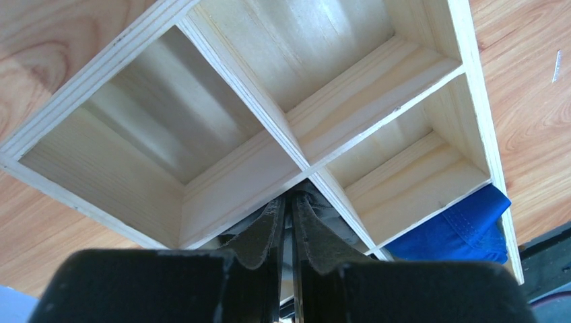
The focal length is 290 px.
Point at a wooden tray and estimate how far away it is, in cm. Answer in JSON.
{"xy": [244, 97], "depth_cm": 10.1}
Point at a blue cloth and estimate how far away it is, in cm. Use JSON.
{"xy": [460, 235], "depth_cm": 15.6}
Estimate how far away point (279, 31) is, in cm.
14.0
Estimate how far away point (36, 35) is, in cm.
12.1
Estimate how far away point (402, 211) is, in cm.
17.0
